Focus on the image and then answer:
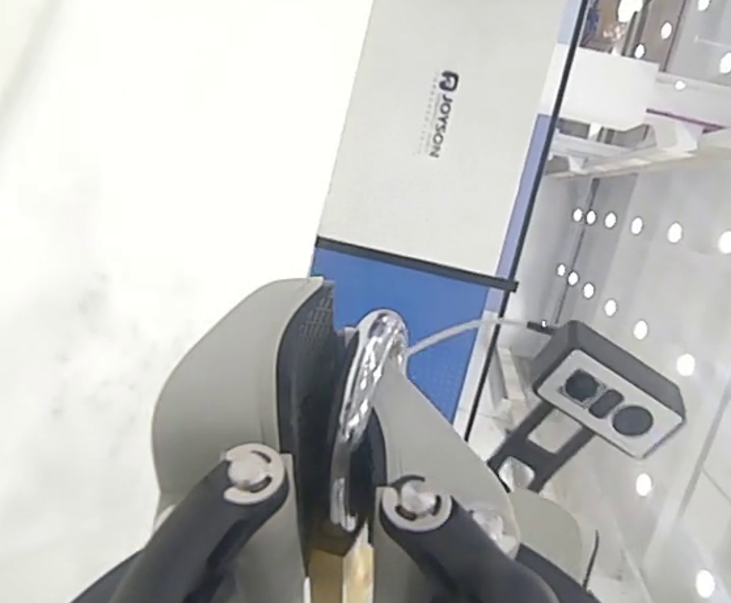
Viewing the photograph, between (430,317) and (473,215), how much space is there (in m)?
0.521

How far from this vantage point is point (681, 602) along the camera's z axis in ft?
21.468

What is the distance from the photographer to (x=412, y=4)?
2.794 m

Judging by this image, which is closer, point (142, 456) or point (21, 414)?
point (21, 414)

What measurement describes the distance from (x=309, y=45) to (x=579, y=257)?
795.6 cm

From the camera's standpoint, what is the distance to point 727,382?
659.6cm

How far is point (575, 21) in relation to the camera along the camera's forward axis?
2691 millimetres

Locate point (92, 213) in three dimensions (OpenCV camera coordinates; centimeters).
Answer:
(-10.3, -3.3, 23.4)

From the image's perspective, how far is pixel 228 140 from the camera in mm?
352

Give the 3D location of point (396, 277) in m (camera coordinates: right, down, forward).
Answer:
(0.147, -0.114, 3.034)

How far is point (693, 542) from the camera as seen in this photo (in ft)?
21.567

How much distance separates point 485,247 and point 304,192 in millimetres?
2441

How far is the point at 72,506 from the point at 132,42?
8.05 inches

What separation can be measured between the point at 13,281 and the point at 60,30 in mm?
79

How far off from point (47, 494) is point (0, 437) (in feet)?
0.180

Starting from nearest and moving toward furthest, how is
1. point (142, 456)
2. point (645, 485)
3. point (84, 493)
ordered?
1. point (84, 493)
2. point (142, 456)
3. point (645, 485)

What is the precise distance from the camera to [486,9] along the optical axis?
2744mm

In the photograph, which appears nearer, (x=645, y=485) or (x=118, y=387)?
(x=118, y=387)

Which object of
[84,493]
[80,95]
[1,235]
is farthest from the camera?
[84,493]

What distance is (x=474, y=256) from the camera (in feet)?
9.667

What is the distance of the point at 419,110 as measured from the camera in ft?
9.425

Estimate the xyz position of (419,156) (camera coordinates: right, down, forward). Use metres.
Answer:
(0.247, -0.658, 2.911)
